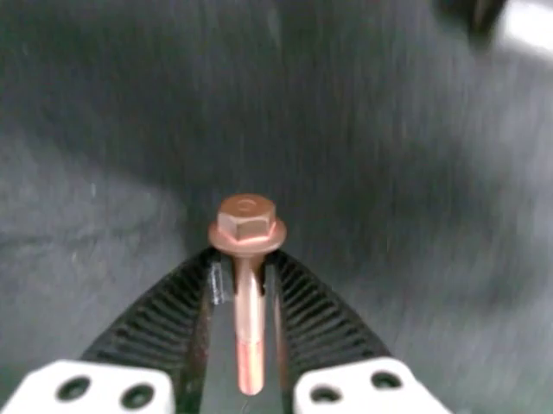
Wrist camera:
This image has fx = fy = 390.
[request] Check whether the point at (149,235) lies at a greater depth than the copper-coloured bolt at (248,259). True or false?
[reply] true
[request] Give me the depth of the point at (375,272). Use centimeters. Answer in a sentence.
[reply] From the lens, the point at (375,272) is about 16.0 centimetres away.
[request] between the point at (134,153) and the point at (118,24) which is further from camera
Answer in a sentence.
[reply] When the point at (134,153) and the point at (118,24) are compared by camera distance, the farther is the point at (134,153).
